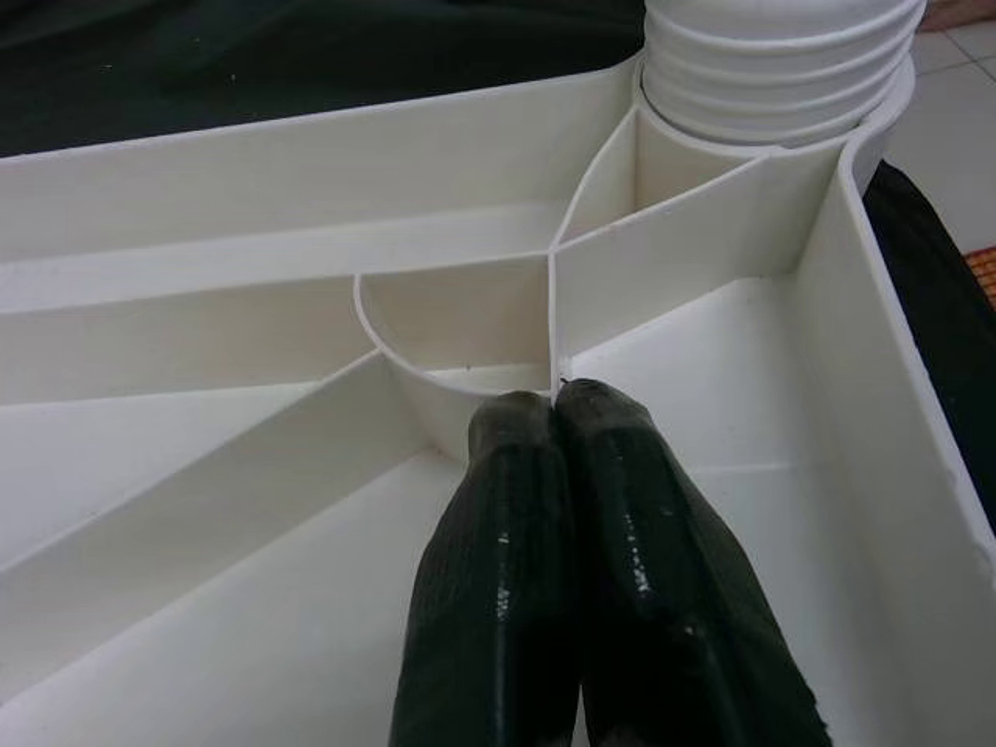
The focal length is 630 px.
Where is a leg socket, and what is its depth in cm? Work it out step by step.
Pixel: (772, 70)
Endpoints: (641, 73), (897, 73)
Span in pixels = 897 - 641 = 256 px
True span: about 5.2 cm
Depth = focal length * true span / span in pixels = 630 * 5.2 / 256 = 12.8 cm
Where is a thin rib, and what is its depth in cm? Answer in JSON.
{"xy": [554, 312], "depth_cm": 14.3}
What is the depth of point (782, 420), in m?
0.134
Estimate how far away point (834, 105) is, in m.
0.128
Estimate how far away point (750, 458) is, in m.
0.131
